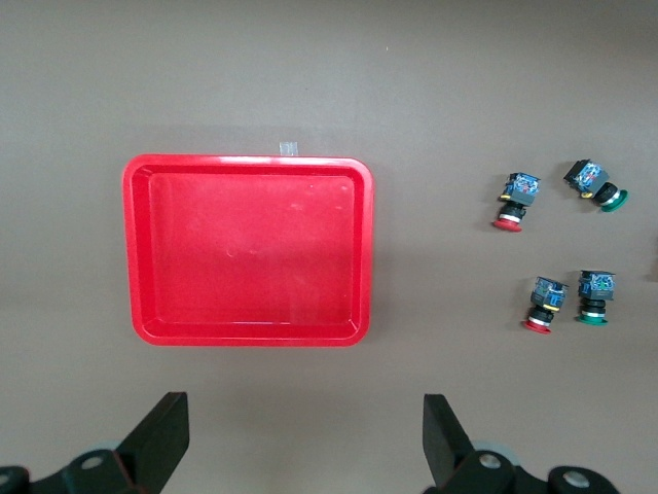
depth from camera for point (358, 201)
I need it in inches. Reply in plain English.
It's about 21.7 inches away.
So how far away from us is point (385, 308) in this picture, in inches? Reply in plain English.
Roughly 23.2 inches from the viewpoint.
distance from camera to point (349, 216), in inches? Reply in plain English.
Close to 22.2 inches.
Tell me how far it is between point (349, 216) and point (387, 101). I need it in inches. Reply in plain English.
The distance is about 6.5 inches.
What depth would a depth sensor at the camera report for point (387, 101), in inches? Reply in plain English.
It's roughly 21.3 inches from the lens.
Is point (399, 222) less than 10 inches out from the lens?
no
does point (64, 249) exceed 9.2 inches in distance from the camera
yes
